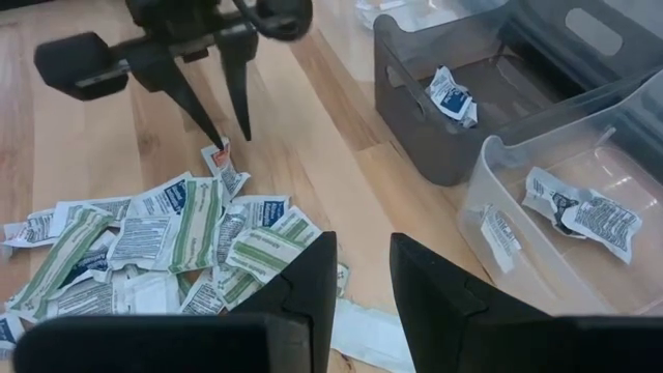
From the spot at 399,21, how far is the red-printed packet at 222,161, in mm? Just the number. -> 195
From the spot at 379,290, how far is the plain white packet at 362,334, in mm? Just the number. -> 32
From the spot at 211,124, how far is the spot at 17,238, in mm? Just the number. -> 168
